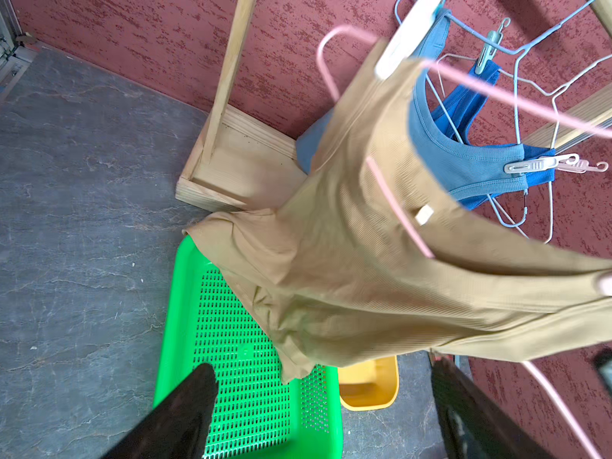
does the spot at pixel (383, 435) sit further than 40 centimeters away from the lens yes
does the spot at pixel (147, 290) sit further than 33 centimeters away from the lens yes
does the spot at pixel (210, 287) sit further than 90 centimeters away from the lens no
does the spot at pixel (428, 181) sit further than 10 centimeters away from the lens yes
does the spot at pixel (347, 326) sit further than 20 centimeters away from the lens yes
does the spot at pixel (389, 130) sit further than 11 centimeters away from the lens yes
